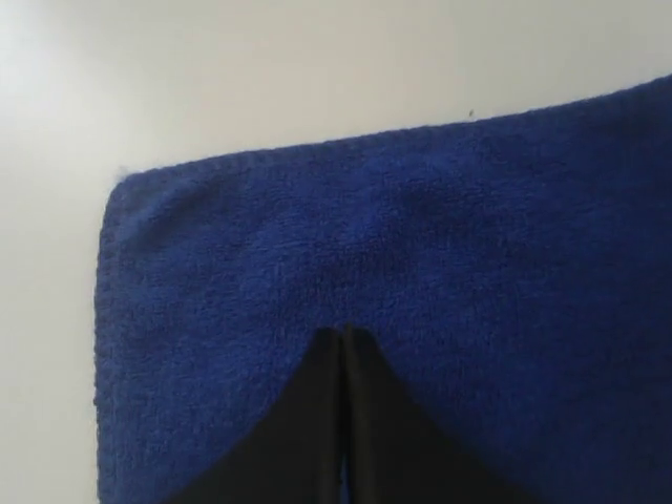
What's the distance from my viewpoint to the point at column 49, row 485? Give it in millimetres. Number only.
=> 129
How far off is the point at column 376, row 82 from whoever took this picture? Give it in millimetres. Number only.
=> 157
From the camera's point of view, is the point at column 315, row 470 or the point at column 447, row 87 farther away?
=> point at column 447, row 87
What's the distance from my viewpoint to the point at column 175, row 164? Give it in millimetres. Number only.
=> 154
